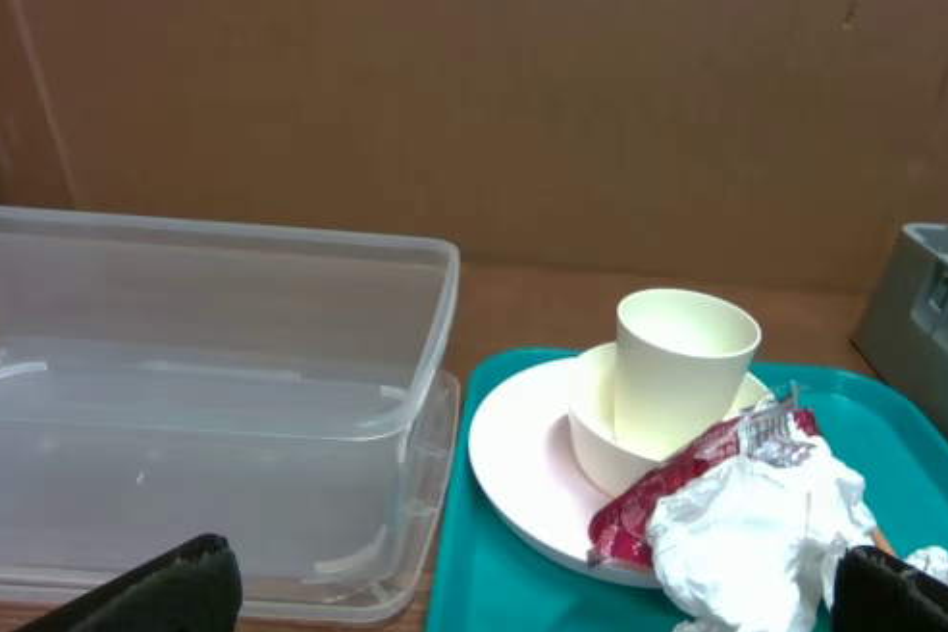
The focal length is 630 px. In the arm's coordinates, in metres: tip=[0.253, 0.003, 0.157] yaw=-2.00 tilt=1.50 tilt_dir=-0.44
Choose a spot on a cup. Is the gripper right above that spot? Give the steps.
Cup: pixel (686, 367)
Going straight down, the gripper lands: below the image
Error right in the image ≈ 0.079 m
Error up in the image ≈ 0.192 m
Image right, in the arm's axes = (cos(yaw), sin(yaw)) = (cos(-2.00), sin(-2.00)) = (-0.416, -0.909)
Image up, in the arm's axes = (-sin(yaw), cos(yaw)) = (0.909, -0.416)
Move = error right × image right + error up × image up = 0.079 × (-0.416, -0.909) + 0.192 × (0.909, -0.416) = (0.142, -0.152) m
Goal = tip + move = (0.253, 0.003) + (0.142, -0.152) = (0.395, -0.149) m
Distance to move = √(0.142² + (-0.152)²) = 0.208 m
Lined up (within 0.02 m)? 0.208 ≥ 0.02, so no
